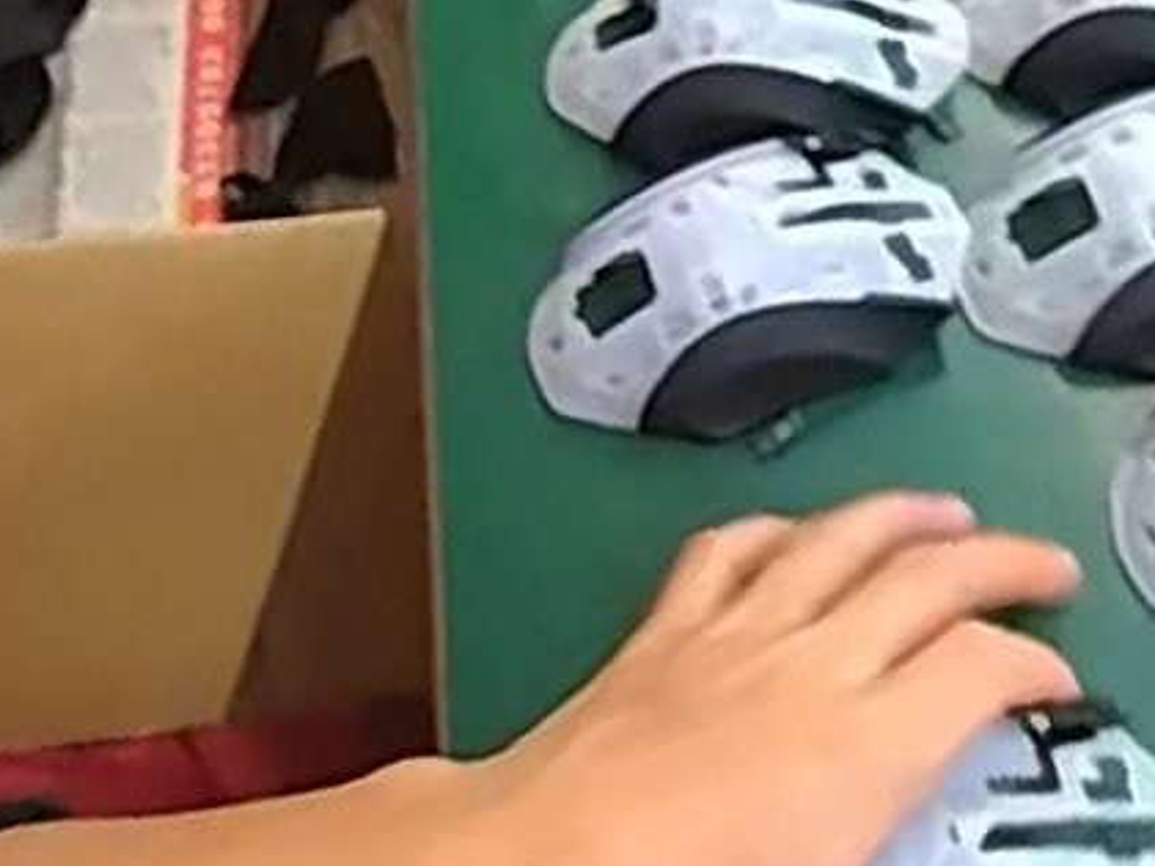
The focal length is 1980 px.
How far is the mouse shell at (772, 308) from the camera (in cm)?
51.6
